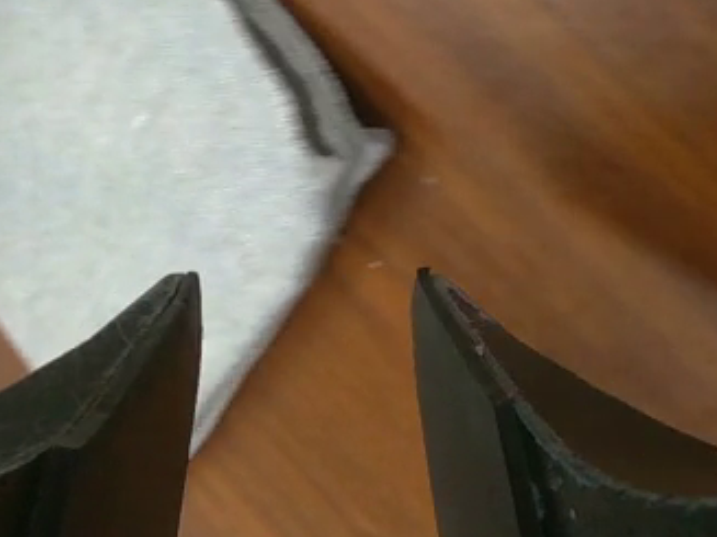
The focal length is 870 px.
Question for the scene: gripper goes 20 cm ahead in its facing direction — is the grey cloth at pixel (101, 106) still beyond it? Return a boolean. Answer: false
So if I just push forward from here, do I pass within 5 cm of the grey cloth? Return a boolean. Answer: false
